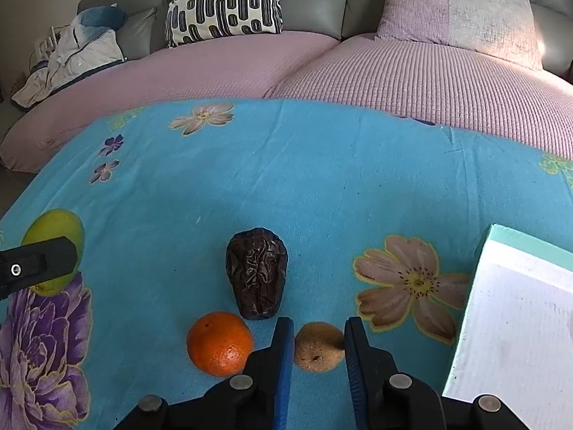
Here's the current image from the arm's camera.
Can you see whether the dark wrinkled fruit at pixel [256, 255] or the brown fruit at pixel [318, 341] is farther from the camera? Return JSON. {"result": "dark wrinkled fruit"}
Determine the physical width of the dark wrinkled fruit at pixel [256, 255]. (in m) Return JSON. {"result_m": 0.034}
